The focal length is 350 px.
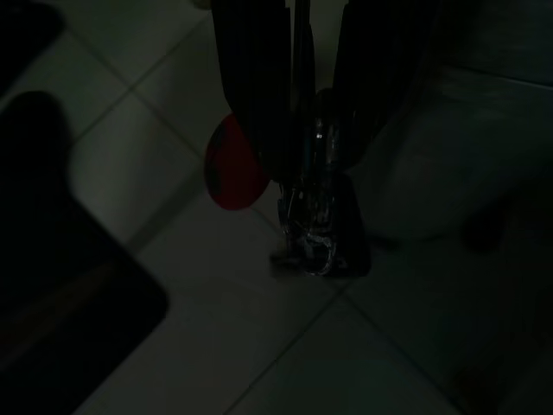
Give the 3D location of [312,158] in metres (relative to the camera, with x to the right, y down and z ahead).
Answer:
(0.008, -0.011, 0.082)

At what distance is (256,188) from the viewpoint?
4.49 inches

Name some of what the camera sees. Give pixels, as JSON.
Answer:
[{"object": "tiled floor", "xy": [155, 112]}]

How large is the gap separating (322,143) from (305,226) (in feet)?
0.087

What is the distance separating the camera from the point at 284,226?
104 mm

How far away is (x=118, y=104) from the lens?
0.599 m

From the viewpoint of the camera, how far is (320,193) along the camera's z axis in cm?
8.9

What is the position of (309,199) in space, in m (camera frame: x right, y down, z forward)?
(0.009, -0.001, 0.091)

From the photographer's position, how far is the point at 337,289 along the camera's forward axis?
538 mm

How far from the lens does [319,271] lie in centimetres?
10.5

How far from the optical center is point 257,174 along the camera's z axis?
111 mm

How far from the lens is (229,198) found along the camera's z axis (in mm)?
116

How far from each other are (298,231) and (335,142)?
0.100 feet

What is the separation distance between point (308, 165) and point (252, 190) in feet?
0.111
